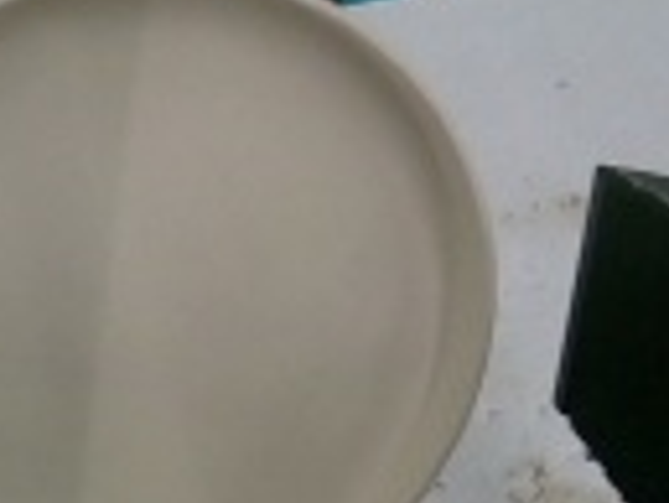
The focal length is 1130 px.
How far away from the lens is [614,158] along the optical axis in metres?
0.304

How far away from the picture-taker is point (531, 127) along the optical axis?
1.000 feet

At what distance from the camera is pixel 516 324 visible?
270 millimetres

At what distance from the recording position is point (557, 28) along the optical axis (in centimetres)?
32.7

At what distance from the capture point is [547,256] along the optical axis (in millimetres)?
283

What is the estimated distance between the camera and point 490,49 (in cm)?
31.8

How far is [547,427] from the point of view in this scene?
25.7 cm

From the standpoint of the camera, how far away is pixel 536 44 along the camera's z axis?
0.322m
